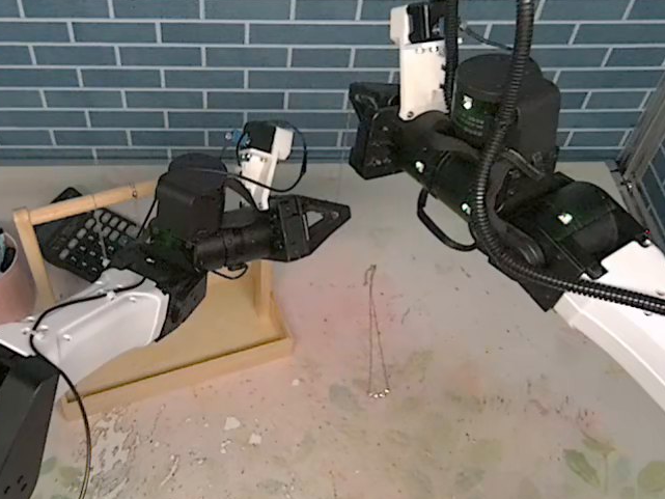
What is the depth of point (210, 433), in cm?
94.6
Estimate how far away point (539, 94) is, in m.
0.50
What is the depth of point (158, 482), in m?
0.91
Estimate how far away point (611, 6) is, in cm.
103.9
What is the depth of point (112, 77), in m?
1.14
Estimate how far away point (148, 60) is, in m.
1.11
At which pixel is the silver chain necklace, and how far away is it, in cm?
(378, 371), 99.9 cm
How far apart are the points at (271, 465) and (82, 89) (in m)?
0.62
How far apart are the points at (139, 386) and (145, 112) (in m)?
0.46
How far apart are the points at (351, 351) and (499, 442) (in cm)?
21.3
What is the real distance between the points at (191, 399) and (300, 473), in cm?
16.5
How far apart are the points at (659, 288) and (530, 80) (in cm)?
15.9
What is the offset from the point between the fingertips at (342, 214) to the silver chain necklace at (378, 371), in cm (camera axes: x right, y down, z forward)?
6.6, 20.3, 15.1
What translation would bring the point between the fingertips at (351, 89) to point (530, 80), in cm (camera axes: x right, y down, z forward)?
9.3, 3.1, -19.8
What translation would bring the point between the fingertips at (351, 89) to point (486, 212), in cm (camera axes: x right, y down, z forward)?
6.6, 12.0, -18.9
